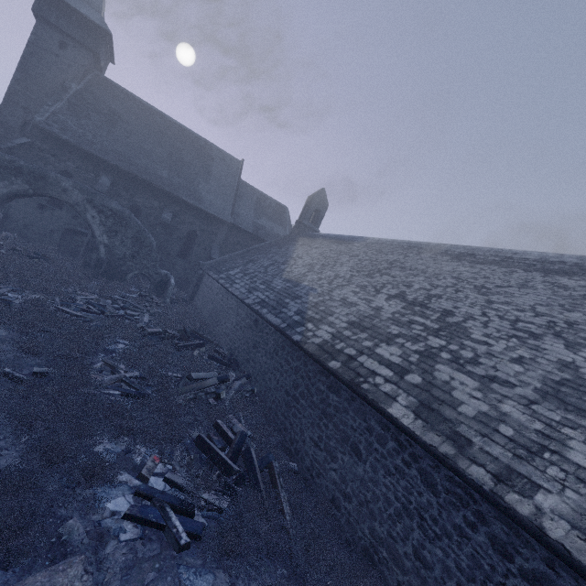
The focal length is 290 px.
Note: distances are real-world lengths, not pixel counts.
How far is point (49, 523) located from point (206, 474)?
2.40m

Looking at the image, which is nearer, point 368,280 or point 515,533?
point 515,533

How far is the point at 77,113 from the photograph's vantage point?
19.9 m

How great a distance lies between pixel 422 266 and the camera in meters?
12.4

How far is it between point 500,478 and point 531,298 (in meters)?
6.22

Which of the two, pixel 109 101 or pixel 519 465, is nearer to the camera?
pixel 519 465

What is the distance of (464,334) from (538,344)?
1.46 metres

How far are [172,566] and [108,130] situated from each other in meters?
25.4

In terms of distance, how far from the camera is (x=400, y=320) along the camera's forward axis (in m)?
8.77

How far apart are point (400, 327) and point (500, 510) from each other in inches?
192

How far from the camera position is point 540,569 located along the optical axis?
11.9 ft

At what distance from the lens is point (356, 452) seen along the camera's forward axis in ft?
20.7

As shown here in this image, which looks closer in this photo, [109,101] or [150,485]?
[150,485]

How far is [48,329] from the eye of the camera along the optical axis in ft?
29.0

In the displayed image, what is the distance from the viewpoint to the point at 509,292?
8.96 metres

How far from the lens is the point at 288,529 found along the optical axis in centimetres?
539

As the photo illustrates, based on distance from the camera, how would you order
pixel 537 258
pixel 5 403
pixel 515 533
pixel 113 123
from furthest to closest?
pixel 113 123, pixel 537 258, pixel 5 403, pixel 515 533

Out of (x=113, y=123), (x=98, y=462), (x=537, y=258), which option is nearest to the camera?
(x=98, y=462)

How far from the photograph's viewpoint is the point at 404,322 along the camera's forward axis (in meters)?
8.63

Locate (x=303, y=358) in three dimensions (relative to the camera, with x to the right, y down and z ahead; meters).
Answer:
(0.32, 1.99, 8.92)

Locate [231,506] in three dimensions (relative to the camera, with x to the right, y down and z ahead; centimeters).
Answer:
(-118, 409, 560)

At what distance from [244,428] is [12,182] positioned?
17.8 meters

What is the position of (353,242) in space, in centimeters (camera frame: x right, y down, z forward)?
(386, -322, 1856)
